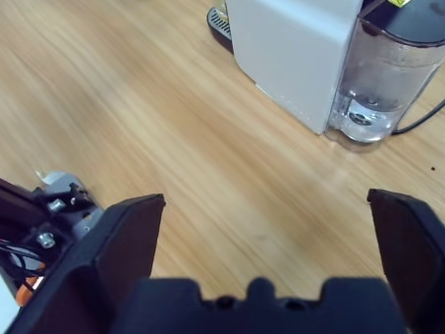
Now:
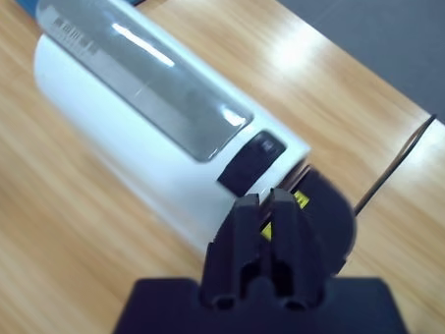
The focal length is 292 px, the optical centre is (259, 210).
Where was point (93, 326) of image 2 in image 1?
[207, 164]
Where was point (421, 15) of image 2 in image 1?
out of view
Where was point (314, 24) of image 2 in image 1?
hidden
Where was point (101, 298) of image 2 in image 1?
[214, 144]
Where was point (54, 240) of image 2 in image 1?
[177, 100]
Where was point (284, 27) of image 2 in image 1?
out of view
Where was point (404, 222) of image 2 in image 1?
out of view
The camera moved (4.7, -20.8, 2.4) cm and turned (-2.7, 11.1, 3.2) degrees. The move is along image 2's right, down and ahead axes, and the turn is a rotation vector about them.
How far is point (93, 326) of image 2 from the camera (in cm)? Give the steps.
In image 1: (207, 164)
Lens distortion: small
Corrected for the turn = (207, 164) rotated by (2.7, -11.1, -3.2) degrees = (142, 152)
Disparity in y = 152 - 326 = -174 px
Pixels from centre = 152 - 210 = -58 px
Depth = (focal length · move down - pixels from centre · move ahead) / disparity = (292 · (-20.8) - (-58) · 2.4) / (-174) = (-6073.6 - (-139.2)) / (-174) = -5934.4 / (-174) = 34.1 cm
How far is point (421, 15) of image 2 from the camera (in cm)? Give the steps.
In image 1: out of view, so can't triangulate
Depth by eye ≈ 164.9 cm
